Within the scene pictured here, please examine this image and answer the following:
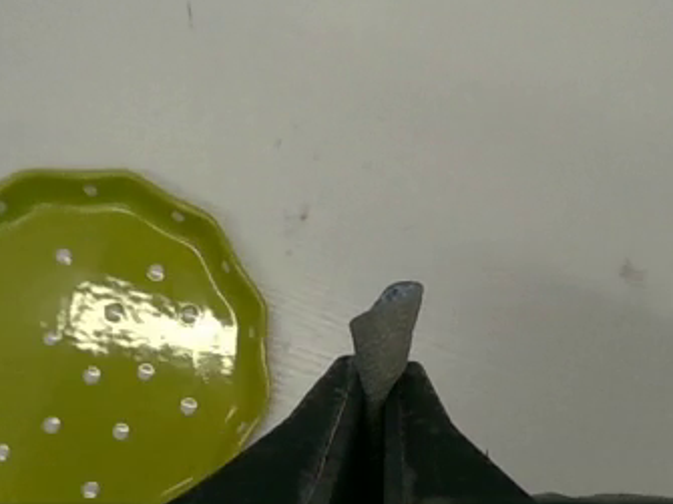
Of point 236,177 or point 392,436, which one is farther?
point 236,177

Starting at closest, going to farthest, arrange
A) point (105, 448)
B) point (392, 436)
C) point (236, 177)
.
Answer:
point (392, 436) < point (105, 448) < point (236, 177)

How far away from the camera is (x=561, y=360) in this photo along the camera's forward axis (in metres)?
0.43

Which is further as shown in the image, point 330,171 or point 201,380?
point 330,171

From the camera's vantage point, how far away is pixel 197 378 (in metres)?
0.41

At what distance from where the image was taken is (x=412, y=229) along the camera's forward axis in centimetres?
44.1

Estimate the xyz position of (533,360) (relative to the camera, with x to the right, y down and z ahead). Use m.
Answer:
(0.110, 0.061, 0.429)

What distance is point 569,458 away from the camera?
1.374 feet

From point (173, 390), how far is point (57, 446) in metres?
0.06

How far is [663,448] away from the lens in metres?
0.42

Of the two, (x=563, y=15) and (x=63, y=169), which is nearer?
(x=63, y=169)

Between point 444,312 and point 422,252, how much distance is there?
3.6cm

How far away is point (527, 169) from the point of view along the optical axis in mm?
454

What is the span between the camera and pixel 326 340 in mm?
424

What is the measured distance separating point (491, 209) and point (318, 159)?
0.335ft

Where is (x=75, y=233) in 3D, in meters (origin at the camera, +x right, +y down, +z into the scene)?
(-0.135, -0.009, 0.422)

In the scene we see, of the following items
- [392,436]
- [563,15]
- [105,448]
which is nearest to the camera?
[392,436]

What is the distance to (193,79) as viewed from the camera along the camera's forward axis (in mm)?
452

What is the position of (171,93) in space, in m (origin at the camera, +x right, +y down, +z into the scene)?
(-0.090, -0.088, 0.449)

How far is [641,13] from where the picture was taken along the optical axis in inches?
19.07

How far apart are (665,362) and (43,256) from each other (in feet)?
1.13

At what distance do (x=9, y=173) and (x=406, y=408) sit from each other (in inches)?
14.74

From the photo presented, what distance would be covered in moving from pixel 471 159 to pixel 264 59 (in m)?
0.13
